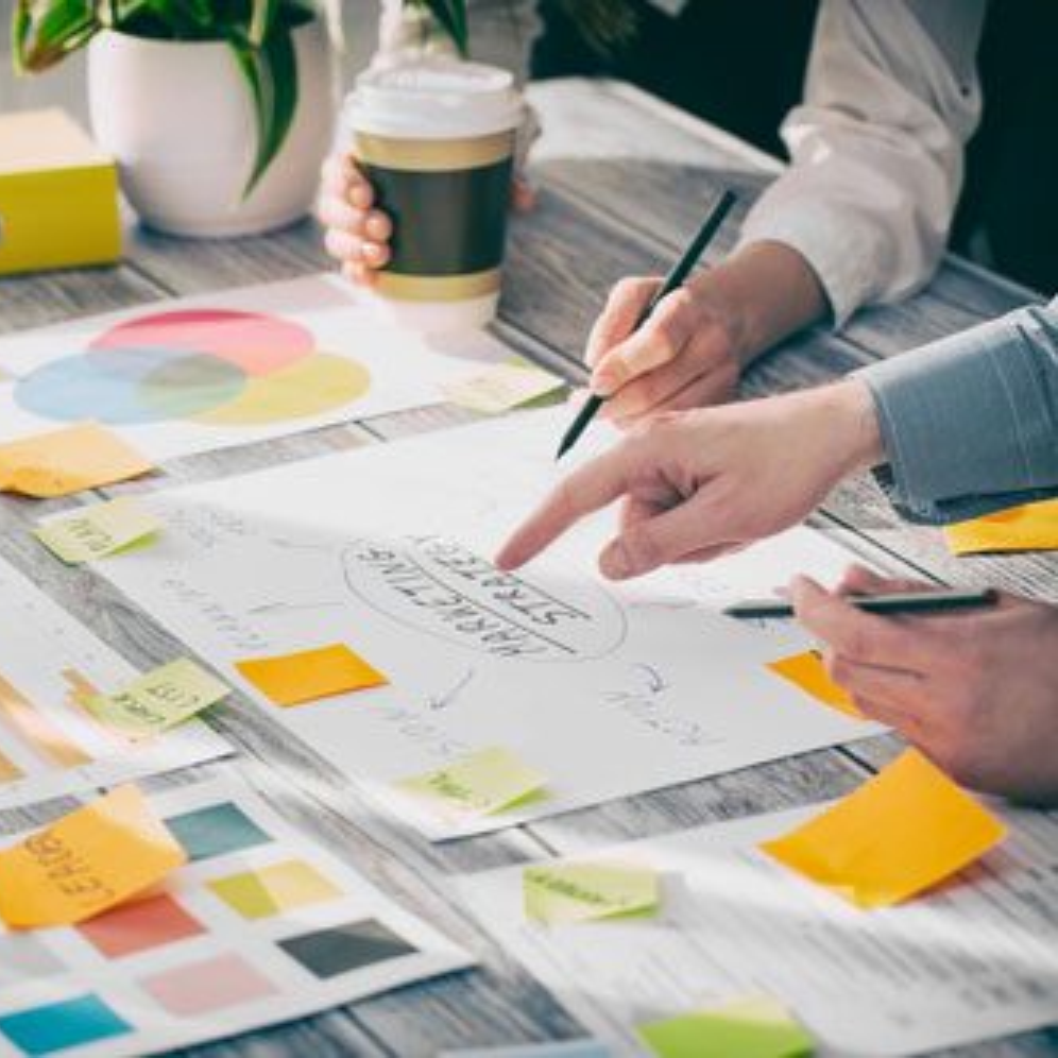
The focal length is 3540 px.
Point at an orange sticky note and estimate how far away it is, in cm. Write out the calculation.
Position in the image: (890, 836)
Endpoints: (779, 862), (992, 814)
Apparent size = √((992 - 779)² + (862 - 814)²) = 218 px
Physical size ≈ 8.0 cm
Depth = focal length · physical size / apparent size = 3540 · 8.0 / 218 = 129.9 cm
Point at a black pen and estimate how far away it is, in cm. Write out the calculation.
Position in the image: (658, 297)
Endpoints: (556, 457), (731, 192)
Apparent size = √((731 - 556)² + (457 - 192)²) = 318 px
Physical size ≈ 14.1 cm
Depth = focal length · physical size / apparent size = 3540 · 14.1 / 318 = 157.0 cm
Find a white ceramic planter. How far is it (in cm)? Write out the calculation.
Position in the image: (205, 132)
Endpoints: (90, 97), (317, 167)
Apparent size = √((317 - 90)² + (167 - 97)²) = 238 px
Physical size ≈ 12.1 cm
Depth = focal length · physical size / apparent size = 3540 · 12.1 / 238 = 180.0 cm
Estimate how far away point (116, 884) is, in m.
1.281
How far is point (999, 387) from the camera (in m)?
1.473
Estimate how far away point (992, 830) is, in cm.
129.5
